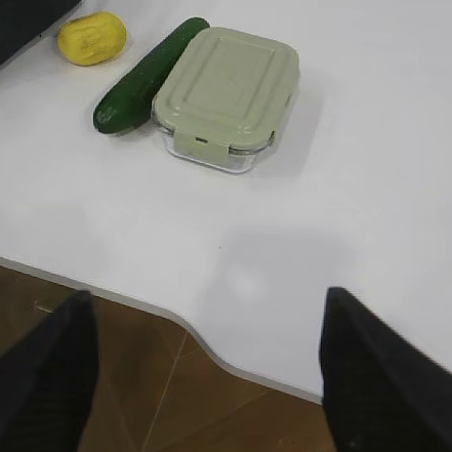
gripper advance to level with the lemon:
42.2 centimeters.
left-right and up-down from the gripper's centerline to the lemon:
10.5 centimeters left / 2.8 centimeters up.
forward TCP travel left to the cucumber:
34.0 centimeters.
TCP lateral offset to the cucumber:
6.6 centimeters left.
